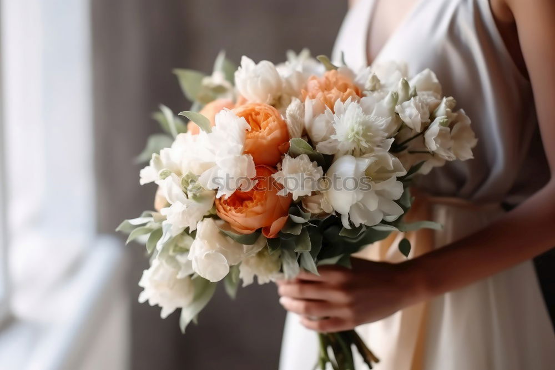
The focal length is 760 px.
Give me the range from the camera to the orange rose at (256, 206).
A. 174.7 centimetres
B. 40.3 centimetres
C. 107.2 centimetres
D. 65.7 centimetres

D. 65.7 centimetres

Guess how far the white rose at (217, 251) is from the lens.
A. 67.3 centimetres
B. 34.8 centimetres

A. 67.3 centimetres

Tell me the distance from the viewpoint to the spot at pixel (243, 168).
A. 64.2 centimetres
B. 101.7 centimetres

A. 64.2 centimetres

